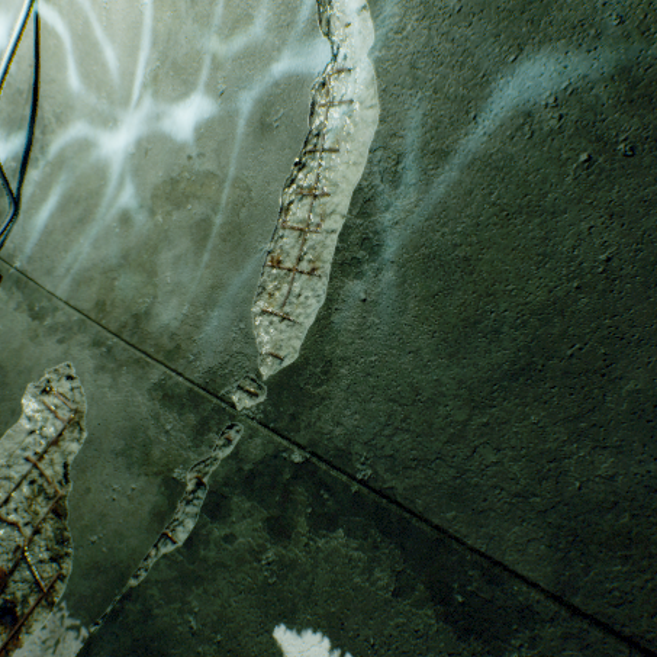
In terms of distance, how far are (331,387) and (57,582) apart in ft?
4.21

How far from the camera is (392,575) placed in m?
1.24

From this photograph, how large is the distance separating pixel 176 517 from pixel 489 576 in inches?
43.1

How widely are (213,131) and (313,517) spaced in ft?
5.79

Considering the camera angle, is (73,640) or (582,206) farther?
(73,640)

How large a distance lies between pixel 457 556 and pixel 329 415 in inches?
22.5

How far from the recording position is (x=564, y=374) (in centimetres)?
118

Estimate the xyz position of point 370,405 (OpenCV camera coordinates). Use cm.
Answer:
(13, 25, 148)

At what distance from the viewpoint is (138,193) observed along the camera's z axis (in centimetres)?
253

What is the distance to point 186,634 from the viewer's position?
1.40 meters

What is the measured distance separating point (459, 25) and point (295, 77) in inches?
27.2

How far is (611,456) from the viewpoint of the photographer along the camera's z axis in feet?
3.55

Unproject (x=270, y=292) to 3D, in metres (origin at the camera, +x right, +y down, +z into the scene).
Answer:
(-0.24, -0.15, 1.89)

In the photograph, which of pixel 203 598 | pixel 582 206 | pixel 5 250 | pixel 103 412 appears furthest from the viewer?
pixel 5 250

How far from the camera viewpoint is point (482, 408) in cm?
128

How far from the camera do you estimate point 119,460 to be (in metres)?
1.94

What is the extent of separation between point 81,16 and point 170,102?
850mm

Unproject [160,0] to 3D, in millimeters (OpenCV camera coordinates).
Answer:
(-808, -1566, 2223)

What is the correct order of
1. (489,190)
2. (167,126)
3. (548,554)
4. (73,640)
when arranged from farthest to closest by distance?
(167,126)
(73,640)
(489,190)
(548,554)

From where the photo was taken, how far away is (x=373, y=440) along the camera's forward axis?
1.44m

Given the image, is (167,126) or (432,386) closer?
(432,386)

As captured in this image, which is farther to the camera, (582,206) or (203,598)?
(203,598)

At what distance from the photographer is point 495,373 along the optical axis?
128 cm
